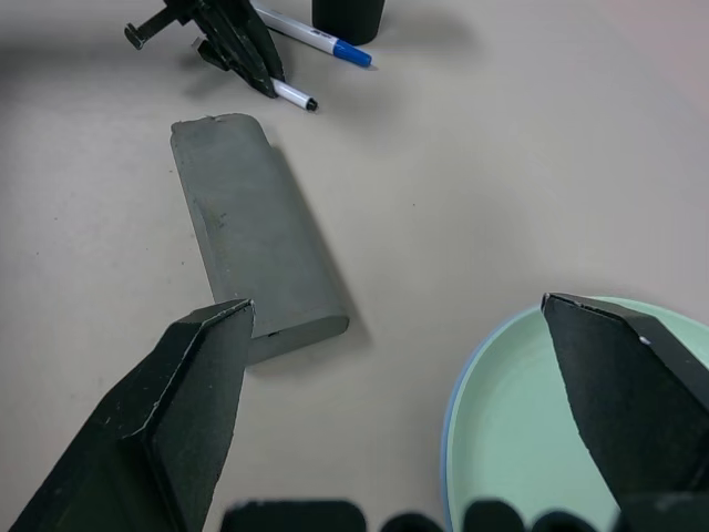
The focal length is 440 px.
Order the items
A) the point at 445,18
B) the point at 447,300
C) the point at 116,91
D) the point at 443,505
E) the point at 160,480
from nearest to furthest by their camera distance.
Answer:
the point at 160,480 < the point at 443,505 < the point at 447,300 < the point at 116,91 < the point at 445,18

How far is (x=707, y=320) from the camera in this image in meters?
0.258

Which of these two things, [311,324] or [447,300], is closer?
[311,324]

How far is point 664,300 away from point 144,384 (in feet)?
0.976

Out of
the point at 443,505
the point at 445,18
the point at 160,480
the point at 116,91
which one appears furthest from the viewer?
the point at 445,18

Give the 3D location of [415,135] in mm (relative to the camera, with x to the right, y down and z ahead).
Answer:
(48, -92, 308)

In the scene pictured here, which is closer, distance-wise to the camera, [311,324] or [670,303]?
[311,324]

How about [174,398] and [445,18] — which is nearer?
[174,398]

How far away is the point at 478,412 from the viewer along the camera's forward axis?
0.677 feet

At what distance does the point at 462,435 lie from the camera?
192mm

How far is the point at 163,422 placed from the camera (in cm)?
6.2

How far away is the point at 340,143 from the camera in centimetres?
29.4

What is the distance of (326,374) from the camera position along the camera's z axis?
0.695ft

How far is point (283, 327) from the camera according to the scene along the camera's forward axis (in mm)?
196

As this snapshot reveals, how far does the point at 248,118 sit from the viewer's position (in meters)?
0.267

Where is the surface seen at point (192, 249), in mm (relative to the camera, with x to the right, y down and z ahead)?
(-86, -9, 239)

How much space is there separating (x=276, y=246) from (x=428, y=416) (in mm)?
111

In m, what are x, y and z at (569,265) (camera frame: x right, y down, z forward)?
(0.138, 0.000, 0.270)

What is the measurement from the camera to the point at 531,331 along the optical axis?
22.3 centimetres

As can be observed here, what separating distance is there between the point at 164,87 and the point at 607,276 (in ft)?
1.047

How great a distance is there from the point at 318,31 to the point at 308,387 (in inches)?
10.93

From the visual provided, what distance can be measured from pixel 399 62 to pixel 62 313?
299 millimetres
